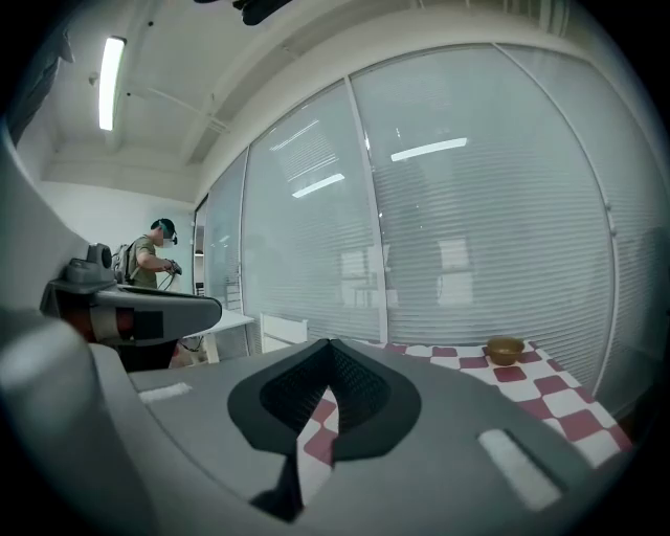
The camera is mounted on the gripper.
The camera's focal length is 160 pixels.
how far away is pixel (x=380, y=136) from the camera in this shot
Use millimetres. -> It's about 595 millimetres away.
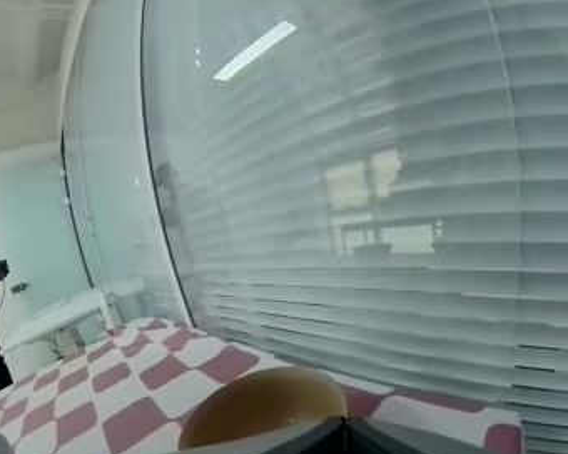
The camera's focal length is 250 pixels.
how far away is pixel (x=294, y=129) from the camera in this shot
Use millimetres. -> It's about 248 millimetres away.
